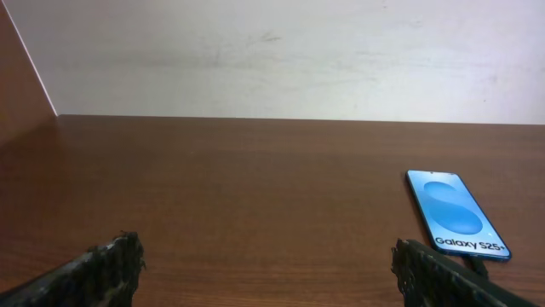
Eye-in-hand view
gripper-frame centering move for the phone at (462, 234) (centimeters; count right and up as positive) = +22.0, -15.0
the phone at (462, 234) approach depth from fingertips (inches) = 6.8
